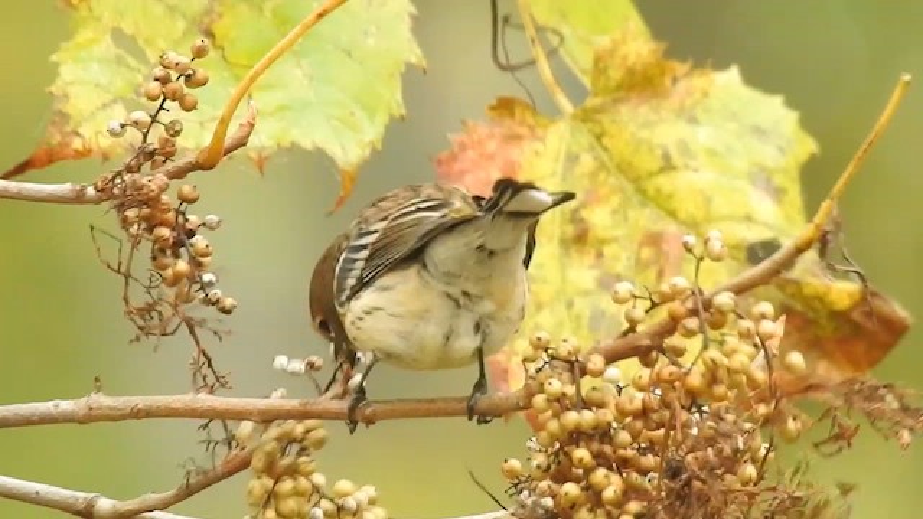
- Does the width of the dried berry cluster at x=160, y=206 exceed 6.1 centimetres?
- Nope
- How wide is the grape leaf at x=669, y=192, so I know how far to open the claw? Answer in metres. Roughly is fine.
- ~0.11 metres
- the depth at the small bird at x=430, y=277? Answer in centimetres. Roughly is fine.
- ~66 centimetres
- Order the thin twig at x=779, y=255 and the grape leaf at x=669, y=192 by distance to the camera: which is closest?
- The thin twig
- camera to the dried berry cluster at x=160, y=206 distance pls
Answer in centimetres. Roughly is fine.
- ~58 centimetres
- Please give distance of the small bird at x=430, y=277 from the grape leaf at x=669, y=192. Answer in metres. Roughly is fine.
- ~0.08 metres
